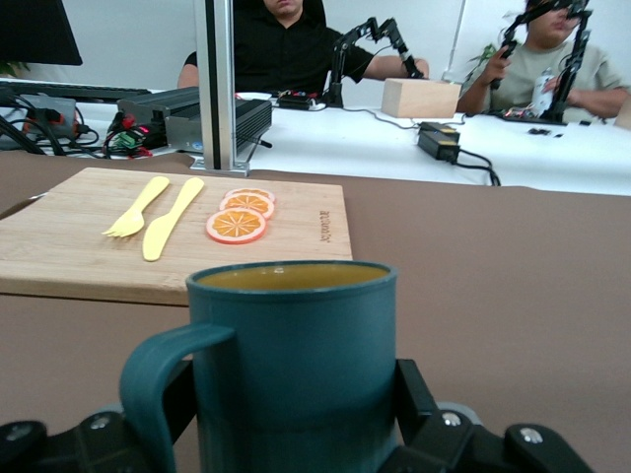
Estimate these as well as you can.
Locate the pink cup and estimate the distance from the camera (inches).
I don't see the pink cup anywhere in the frame.
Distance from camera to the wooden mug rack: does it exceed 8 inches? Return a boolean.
I can't see the wooden mug rack here.
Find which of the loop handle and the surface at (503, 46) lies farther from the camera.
Given the loop handle and the surface at (503, 46), the farther one from the lens is the surface at (503, 46).
